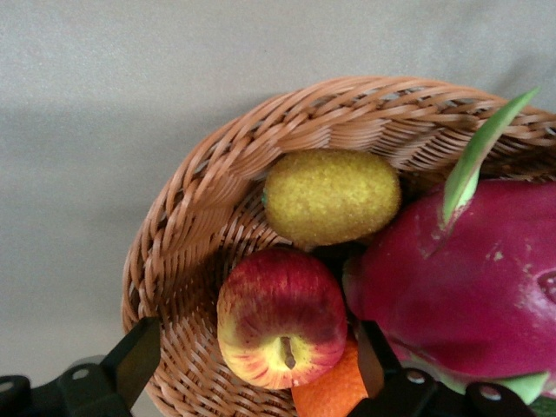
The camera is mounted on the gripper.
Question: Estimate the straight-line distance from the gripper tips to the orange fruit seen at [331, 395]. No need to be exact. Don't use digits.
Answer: Two inches

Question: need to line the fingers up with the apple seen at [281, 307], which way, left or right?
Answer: Right

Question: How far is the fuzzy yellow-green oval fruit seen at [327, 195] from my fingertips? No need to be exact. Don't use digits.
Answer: Three inches

